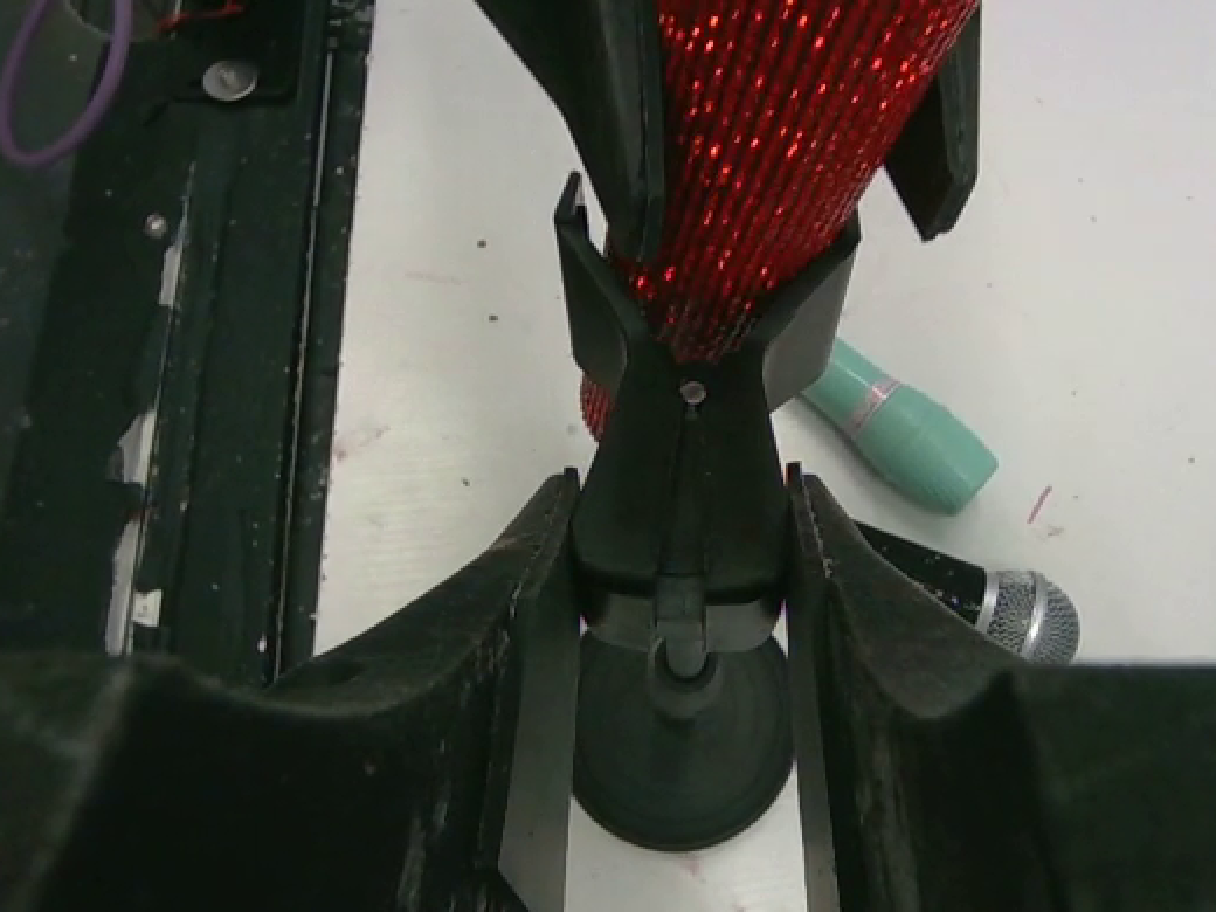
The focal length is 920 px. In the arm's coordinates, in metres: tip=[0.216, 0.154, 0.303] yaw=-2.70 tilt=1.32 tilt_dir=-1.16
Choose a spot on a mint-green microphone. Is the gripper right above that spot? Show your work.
Mint-green microphone: pixel (906, 433)
Going straight down, the gripper lands at: (691, 500)
Error right in the image ≈ 0.117 m
Error up in the image ≈ 0.118 m
Image right, in the arm's axes = (cos(yaw), sin(yaw)) = (cos(-2.70), sin(-2.70)) = (-0.904, -0.427)
Image up, in the arm's axes = (-sin(yaw), cos(yaw)) = (0.427, -0.904)
Move = error right * image right + error up * image up = 0.117 * (-0.904, -0.427) + 0.118 * (0.427, -0.904) = (-0.055, -0.157) m
Goal = tip + move = (0.216, 0.154) + (-0.055, -0.157) = (0.161, -0.003) m
Distance to move = sqrt((-0.055)^2 + (-0.157)^2) = 0.166 m
Lined up (within 0.02 m)? 0.166 >= 0.02, so no
